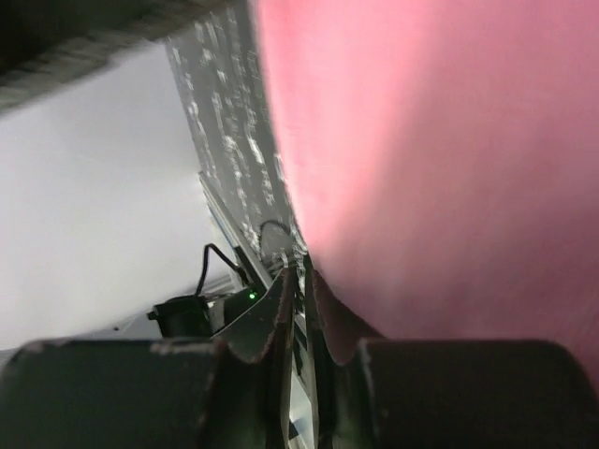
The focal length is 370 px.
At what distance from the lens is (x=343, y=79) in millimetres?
142

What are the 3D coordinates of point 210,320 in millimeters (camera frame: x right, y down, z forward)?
(-118, 116, 462)

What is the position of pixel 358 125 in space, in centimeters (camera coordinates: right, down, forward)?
(2.2, -4.0, 14.4)

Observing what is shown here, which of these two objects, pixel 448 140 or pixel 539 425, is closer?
pixel 539 425

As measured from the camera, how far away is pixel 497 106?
9.4 centimetres

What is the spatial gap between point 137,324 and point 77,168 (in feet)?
1.040

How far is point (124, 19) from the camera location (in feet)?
0.238

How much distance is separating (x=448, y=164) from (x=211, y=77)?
26.8cm

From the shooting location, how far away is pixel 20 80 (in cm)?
7.6

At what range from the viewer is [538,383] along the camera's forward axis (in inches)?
1.24

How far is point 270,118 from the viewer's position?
0.749ft

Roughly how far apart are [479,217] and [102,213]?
670 mm

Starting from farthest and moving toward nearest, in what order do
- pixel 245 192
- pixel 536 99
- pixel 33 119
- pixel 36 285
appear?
pixel 36 285, pixel 33 119, pixel 245 192, pixel 536 99

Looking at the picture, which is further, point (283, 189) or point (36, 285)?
point (36, 285)

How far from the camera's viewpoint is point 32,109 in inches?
19.96

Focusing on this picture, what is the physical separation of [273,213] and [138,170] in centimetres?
41.9

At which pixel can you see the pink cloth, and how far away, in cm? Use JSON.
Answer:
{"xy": [440, 159], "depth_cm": 11.4}

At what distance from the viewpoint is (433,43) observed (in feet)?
0.338
